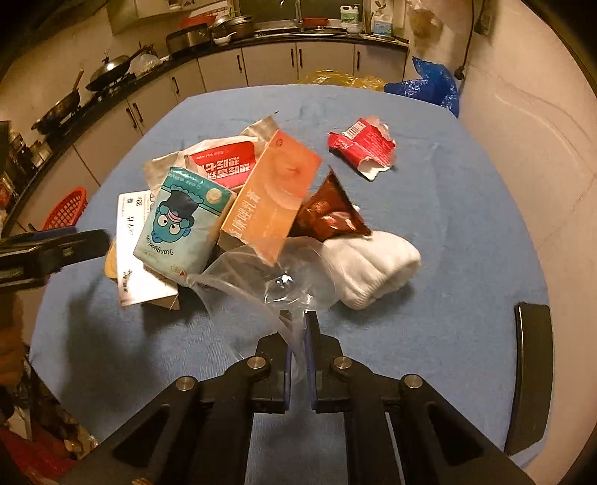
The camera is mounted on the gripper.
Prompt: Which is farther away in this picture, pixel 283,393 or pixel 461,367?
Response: pixel 461,367

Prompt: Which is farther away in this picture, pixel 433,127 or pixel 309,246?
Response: pixel 433,127

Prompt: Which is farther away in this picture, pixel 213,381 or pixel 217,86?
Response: pixel 217,86

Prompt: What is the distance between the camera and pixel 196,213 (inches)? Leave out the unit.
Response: 5.6

